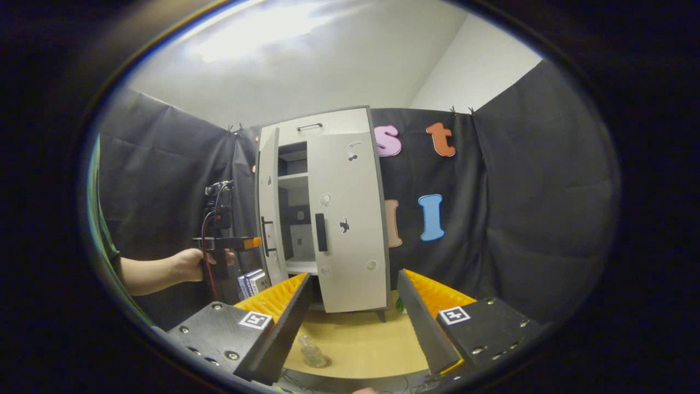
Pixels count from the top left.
The scene depth at the spot at pixel (339, 328) is sixty-four centimetres.
Relative to the camera, the spot at pixel (321, 142) sits at a depth of sixty-nine centimetres.
Along the camera's viewing axis, the cabinet seen at (322, 213) is sixty-six centimetres out.
Seen from the camera, of the spot at pixel (380, 332) and the spot at pixel (448, 93) the further one is the spot at pixel (448, 93).
Judging by eye, the spot at pixel (334, 177) is sixty-seven centimetres from the camera.
The depth of the spot at pixel (450, 258) is ninety-nine centimetres.
Looking through the camera, the spot at pixel (377, 127) is about one hundred seven centimetres away.
